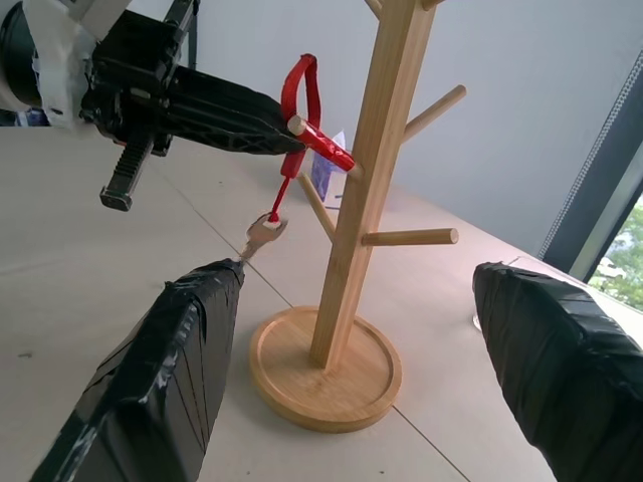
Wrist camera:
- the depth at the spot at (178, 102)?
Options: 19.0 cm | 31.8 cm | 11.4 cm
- 19.0 cm
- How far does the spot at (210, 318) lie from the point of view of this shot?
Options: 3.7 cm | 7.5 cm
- 7.5 cm
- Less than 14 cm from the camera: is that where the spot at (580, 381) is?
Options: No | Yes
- Yes
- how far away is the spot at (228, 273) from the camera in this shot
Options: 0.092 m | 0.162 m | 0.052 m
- 0.092 m
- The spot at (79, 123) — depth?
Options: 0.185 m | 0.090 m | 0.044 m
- 0.185 m
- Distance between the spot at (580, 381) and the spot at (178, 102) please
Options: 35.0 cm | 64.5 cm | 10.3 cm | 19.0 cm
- 19.0 cm
